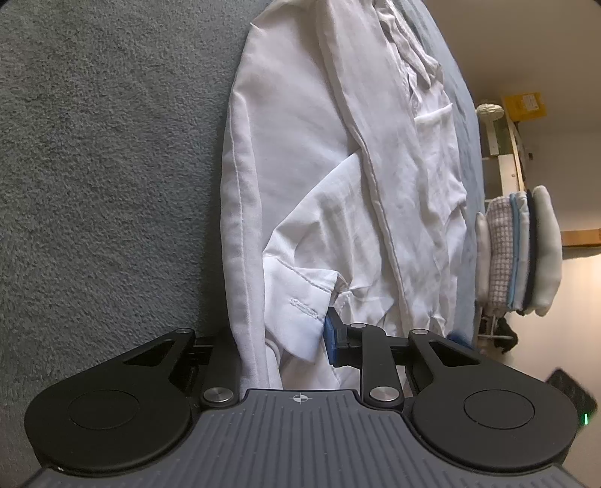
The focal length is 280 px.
I'd like the distance from the camera to the white shirt located at (338, 158). Report lengths in mm.

177 millimeters

What distance separates the point at (480, 183) from the camera? Report lengths in mm.

722 millimeters

Using depth, how far is the point at (423, 166) from the point at (177, 270)? Report lengths in mm.

272 millimeters

What's the distance from my viewpoint to the point at (402, 14)? Report lengths in mm.

355 millimeters

dist the point at (511, 309) to the white shirt located at (338, 158)? Report lengths in mm.

583 millimeters

